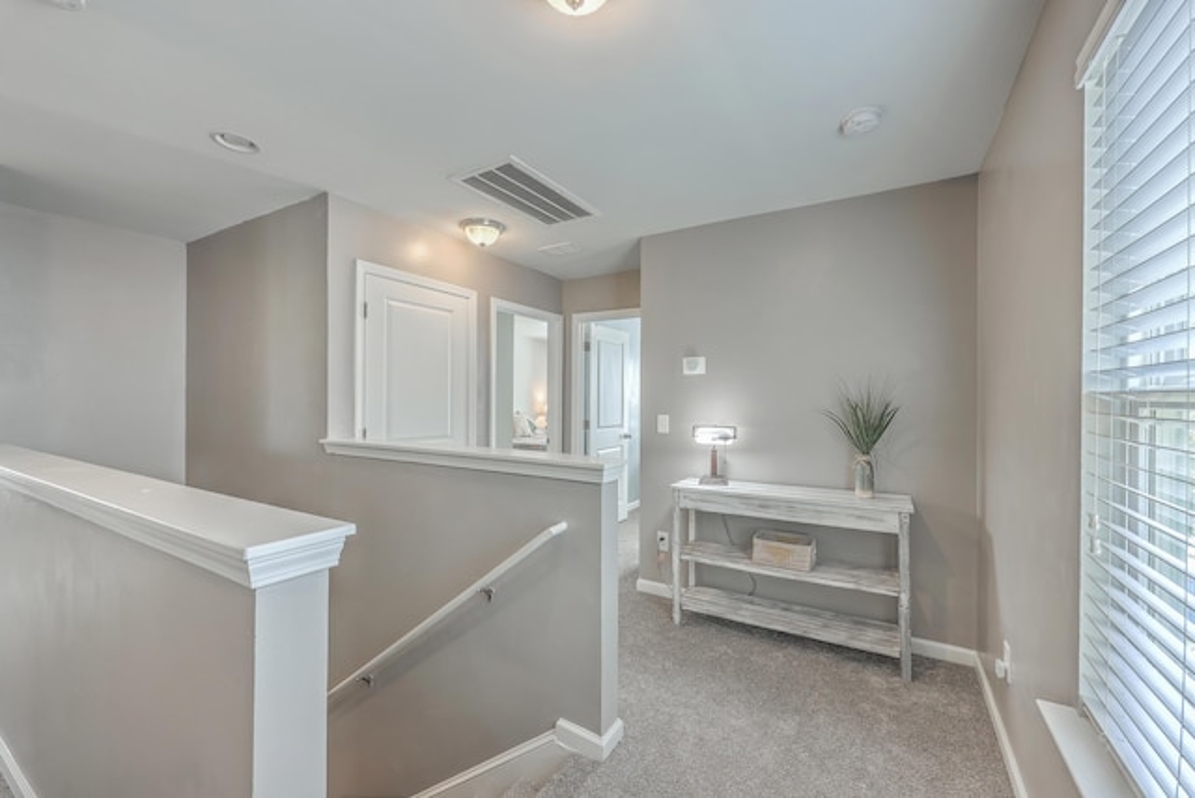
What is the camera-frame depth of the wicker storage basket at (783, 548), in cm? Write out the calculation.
Edge pixels: (751, 545), (816, 555)
Actual size across the view ≈ 35.5 cm
Apparent size = √((816 - 751)² + (555 - 545)²) = 66 px
Focal length ≈ 480 px
Depth = focal length × actual size / apparent size = 480 × 35.5 / 66 = 258.2 cm
